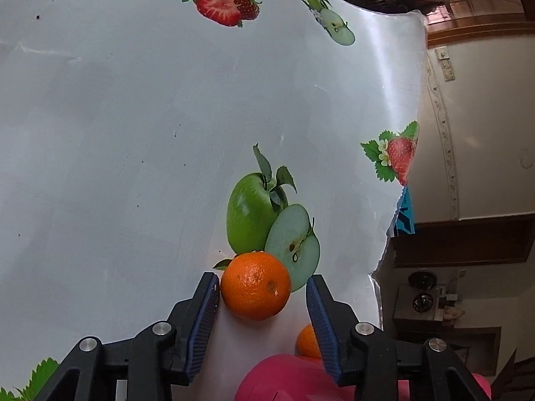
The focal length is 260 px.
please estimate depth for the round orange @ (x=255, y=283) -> 11.3 cm
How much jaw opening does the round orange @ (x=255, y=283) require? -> 3.4 cm
